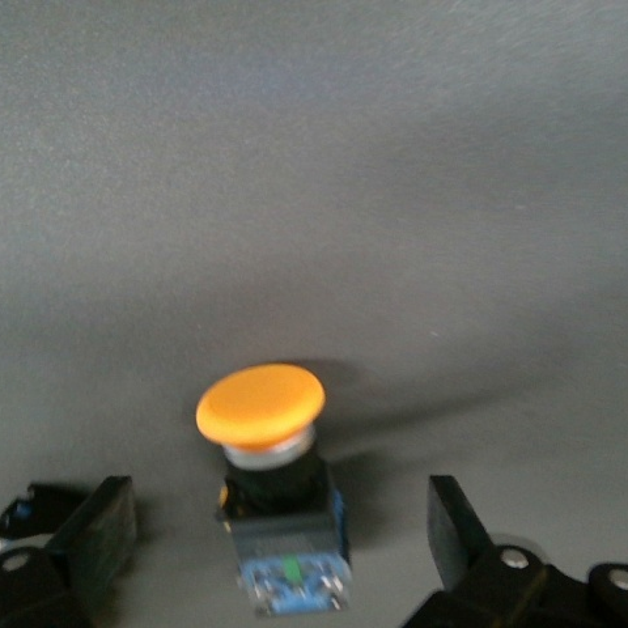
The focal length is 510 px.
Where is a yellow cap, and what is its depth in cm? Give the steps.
Position in the image: (258, 406)
Endpoints: (203, 434), (315, 378)
Size in the image = √((315 - 203)² + (434 - 378)²) = 125 px
True size ≈ 3.9 cm
Depth = focal length · true size / size in the image = 510 · 3.9 / 125 = 15.9 cm
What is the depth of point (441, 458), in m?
0.182
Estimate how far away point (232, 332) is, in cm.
16.9
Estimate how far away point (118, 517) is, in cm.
14.0
